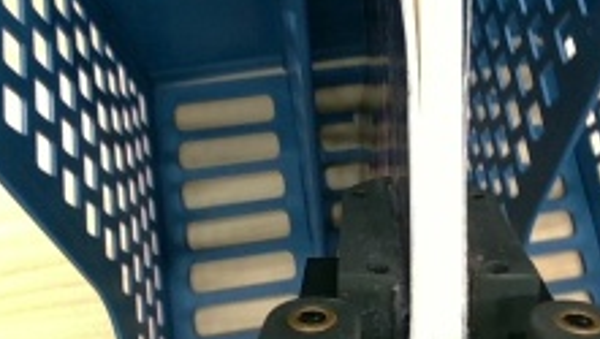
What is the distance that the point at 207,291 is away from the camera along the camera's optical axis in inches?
13.06

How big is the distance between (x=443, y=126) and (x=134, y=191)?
229 millimetres

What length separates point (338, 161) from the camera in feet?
1.149

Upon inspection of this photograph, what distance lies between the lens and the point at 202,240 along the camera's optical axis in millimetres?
339

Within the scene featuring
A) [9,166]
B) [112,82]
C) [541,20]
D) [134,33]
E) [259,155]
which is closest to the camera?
[9,166]

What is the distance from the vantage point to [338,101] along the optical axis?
36.1cm

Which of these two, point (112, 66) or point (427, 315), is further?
point (112, 66)

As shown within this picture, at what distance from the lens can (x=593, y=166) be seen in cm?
32.4

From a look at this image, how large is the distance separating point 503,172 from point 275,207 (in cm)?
13.9

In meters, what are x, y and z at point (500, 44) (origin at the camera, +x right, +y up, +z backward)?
(0.082, 0.051, -0.234)

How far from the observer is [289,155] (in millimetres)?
351

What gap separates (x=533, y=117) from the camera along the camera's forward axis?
0.215m

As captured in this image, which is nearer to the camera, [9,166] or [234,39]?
[9,166]

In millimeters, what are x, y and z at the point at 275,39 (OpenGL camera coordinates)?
(-12, 73, -340)

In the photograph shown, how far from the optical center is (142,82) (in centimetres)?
33.6

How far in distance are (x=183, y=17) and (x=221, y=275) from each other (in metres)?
0.138

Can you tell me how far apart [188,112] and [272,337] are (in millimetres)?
301

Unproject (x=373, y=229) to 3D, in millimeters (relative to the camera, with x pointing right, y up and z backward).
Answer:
(12, -10, -94)

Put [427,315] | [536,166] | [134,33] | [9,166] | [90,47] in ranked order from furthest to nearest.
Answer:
1. [134,33]
2. [90,47]
3. [536,166]
4. [9,166]
5. [427,315]

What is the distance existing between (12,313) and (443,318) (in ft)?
1.055

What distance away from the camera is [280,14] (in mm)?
316

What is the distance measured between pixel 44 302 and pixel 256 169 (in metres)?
0.136

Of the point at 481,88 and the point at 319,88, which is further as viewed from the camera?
the point at 319,88
